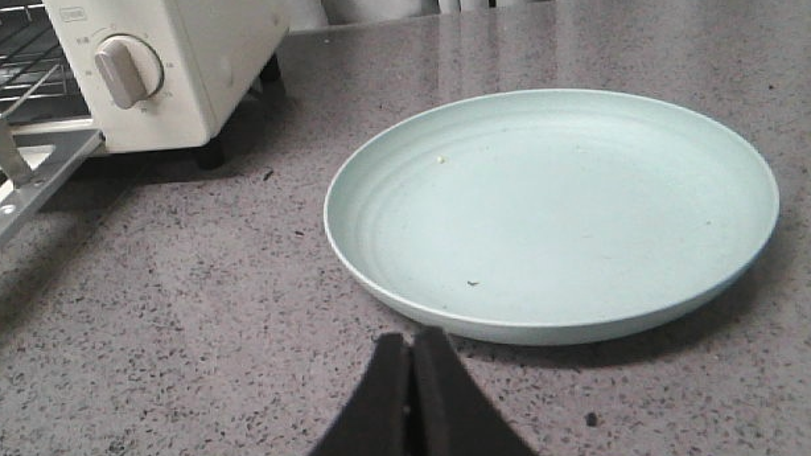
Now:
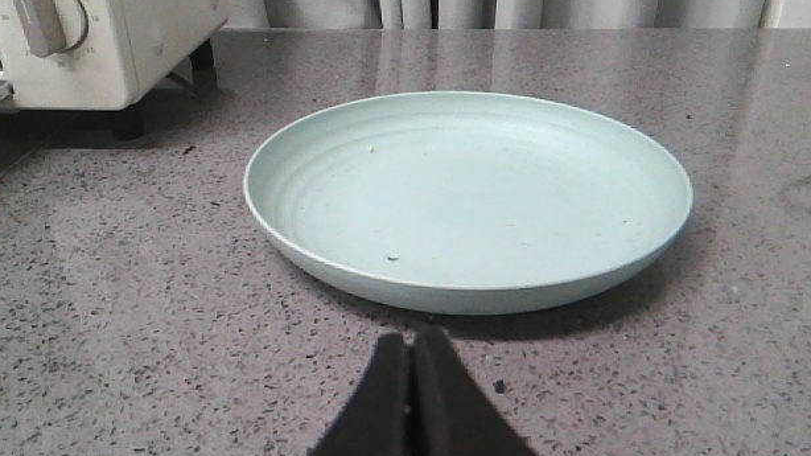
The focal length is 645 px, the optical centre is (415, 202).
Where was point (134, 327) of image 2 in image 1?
[240, 371]
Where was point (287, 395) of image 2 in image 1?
hidden
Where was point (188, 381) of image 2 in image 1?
[295, 426]
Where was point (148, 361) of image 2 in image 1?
[257, 407]
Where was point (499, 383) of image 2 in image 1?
[591, 416]
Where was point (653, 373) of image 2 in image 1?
[747, 396]
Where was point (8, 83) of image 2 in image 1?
[99, 132]
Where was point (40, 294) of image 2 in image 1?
[153, 341]
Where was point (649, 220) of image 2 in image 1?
[734, 221]
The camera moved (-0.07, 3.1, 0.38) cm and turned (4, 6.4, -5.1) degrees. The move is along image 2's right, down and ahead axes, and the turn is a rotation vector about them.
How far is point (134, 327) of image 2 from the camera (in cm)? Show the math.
Same point in image 1: (240, 371)
Lens distortion: small
Without the rotation = (240, 371) rotated by (-4, -6.4, 5.1) degrees = (138, 407)
Shift in y = 407 - 327 = 80 px
Pixels from centre = 407 - 202 = 205 px
Depth = (focal length * move down - pixels from centre * move ahead) / shift = (645 * 3.1 - 205 * 0.38) / 80 = (1999.5 - 77.9) / 80 = 1921.6 / 80 = 24.0 cm
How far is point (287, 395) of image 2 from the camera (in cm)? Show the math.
Same point in image 1: hidden, so can't triangulate
Depth ≈ 21.1 cm
